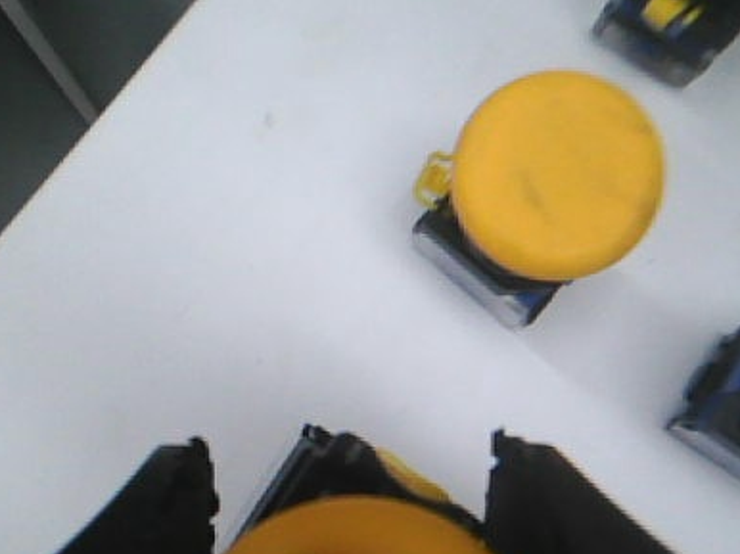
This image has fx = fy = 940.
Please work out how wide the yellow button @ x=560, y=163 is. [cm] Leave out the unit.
4

